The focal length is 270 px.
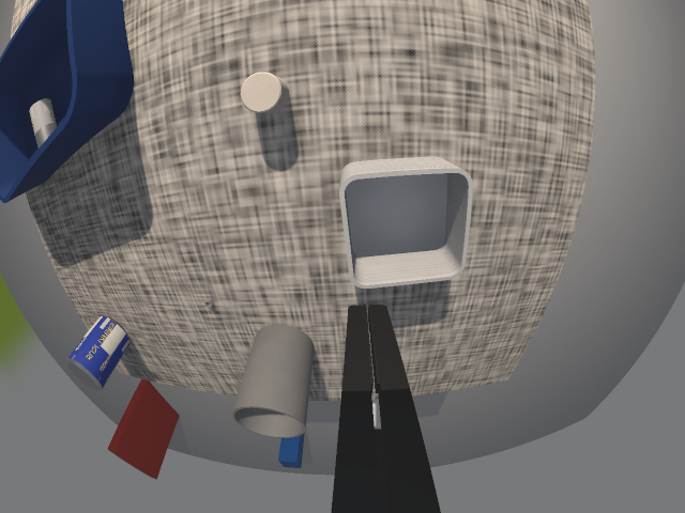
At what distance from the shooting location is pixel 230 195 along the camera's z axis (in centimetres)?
23.3

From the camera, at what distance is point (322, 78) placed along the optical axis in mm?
184

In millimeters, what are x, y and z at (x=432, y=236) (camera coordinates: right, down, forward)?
(87, -19, 250)

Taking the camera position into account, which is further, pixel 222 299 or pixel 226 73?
pixel 222 299

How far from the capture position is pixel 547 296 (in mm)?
295

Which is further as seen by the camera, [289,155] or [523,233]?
[523,233]

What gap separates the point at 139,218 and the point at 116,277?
0.397 ft

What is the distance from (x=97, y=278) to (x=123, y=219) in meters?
0.14

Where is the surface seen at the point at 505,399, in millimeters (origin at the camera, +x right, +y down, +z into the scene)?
(1602, 1402, 2068)

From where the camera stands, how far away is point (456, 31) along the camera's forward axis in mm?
156

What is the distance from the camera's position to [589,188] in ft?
3.42

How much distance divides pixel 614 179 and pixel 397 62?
5.964ft

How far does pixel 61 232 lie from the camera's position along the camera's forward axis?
248mm

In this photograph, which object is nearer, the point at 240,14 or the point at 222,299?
the point at 240,14

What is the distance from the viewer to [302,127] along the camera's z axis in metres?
0.20

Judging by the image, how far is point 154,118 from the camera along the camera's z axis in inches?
7.52

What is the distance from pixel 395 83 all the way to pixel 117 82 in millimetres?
249
